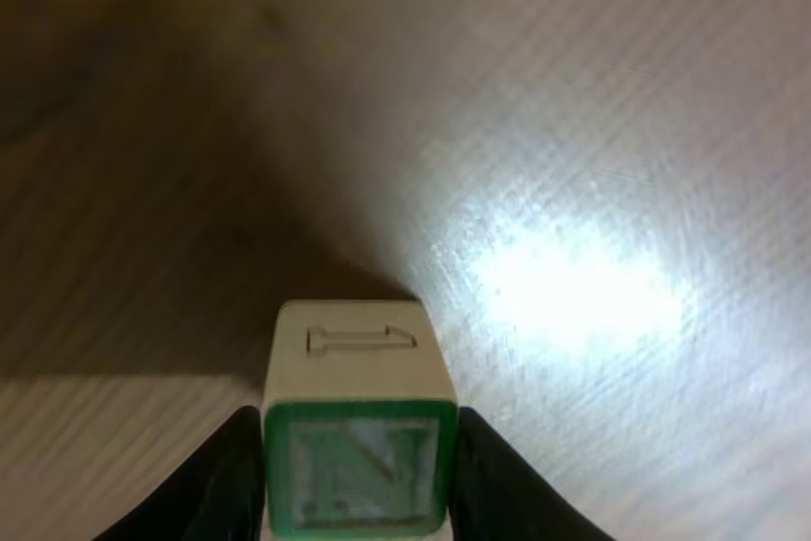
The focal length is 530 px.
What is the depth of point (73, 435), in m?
0.114
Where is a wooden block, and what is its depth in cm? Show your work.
Location: (362, 396)
Opposite edges: (266, 418), (456, 418)
Size in pixels = 456 − 266 = 190 px
Real size ≈ 2.9 cm
Distance from the camera = focal length × real size ÷ size in pixels = 530 × 2.9 ÷ 190 = 8.1 cm
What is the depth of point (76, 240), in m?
0.097
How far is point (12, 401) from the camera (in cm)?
11.0
